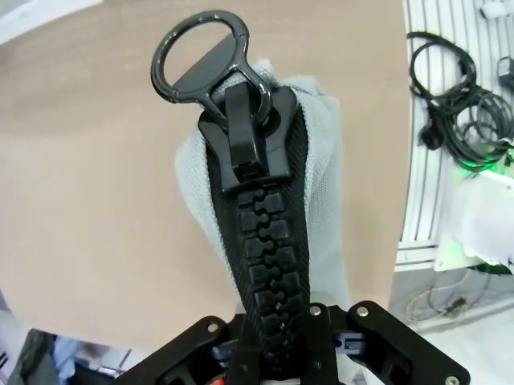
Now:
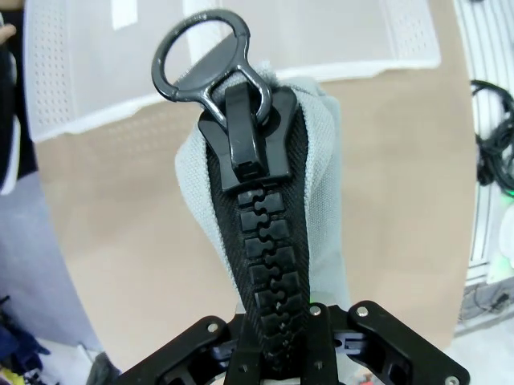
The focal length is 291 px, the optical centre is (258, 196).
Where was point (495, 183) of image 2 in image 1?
[445, 148]
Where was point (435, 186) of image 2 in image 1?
[351, 115]
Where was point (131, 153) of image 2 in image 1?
[27, 68]
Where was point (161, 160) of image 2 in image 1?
[49, 73]
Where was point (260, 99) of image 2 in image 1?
moved
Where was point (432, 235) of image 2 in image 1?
[347, 179]
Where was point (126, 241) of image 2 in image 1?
[13, 163]
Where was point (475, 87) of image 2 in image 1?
[426, 40]
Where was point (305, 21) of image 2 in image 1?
out of view
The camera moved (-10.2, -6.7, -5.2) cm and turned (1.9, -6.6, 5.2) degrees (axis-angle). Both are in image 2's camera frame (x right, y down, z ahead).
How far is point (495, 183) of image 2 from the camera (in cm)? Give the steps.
In image 1: (445, 148)
Lens distortion: too large to triangulate
Depth by eye ≈ 41.6 cm
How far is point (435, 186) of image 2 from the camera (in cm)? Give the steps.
In image 1: (351, 115)
Lens distortion: too large to triangulate
Depth by eye ≈ 30.7 cm
